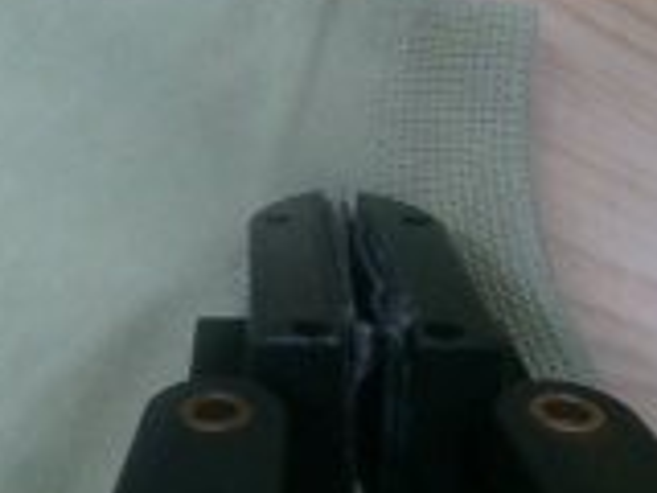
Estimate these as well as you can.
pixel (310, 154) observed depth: 4.0 inches
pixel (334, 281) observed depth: 3.2 inches
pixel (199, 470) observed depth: 2.5 inches
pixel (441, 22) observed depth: 4.2 inches
